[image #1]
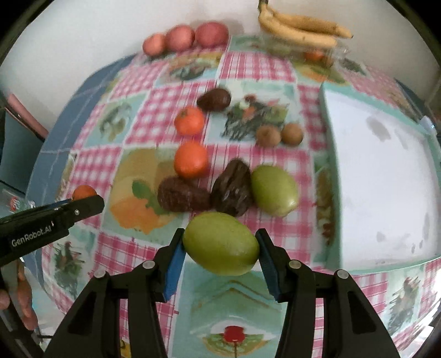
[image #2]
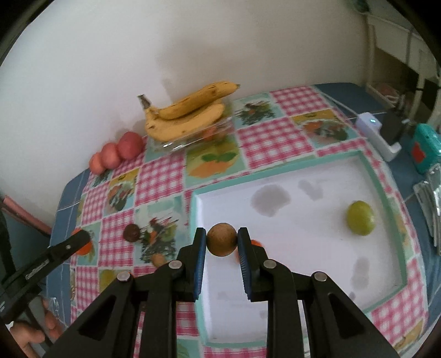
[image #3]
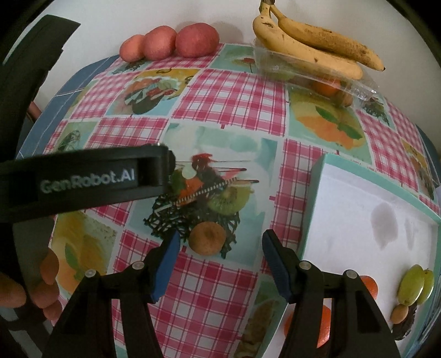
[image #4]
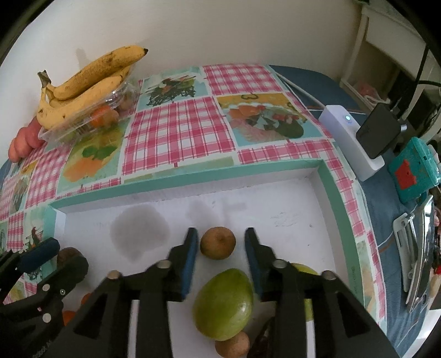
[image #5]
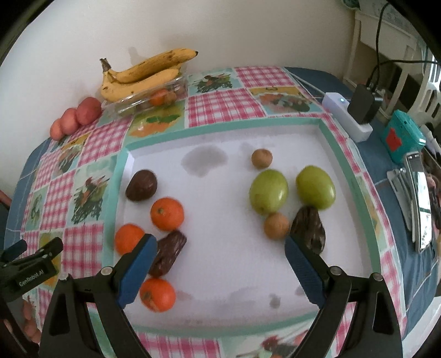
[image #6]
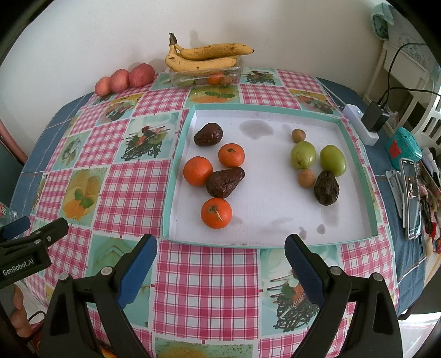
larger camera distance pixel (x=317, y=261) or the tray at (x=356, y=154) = tray at (x=356, y=154)
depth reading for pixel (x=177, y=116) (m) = 0.31
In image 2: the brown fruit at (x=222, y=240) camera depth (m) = 0.11
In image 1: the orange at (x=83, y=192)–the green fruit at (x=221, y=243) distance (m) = 0.15
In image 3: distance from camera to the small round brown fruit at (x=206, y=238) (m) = 0.11
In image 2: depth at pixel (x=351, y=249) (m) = 0.17
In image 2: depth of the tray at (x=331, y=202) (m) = 0.21
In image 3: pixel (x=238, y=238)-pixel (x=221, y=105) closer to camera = pixel (x=238, y=238)
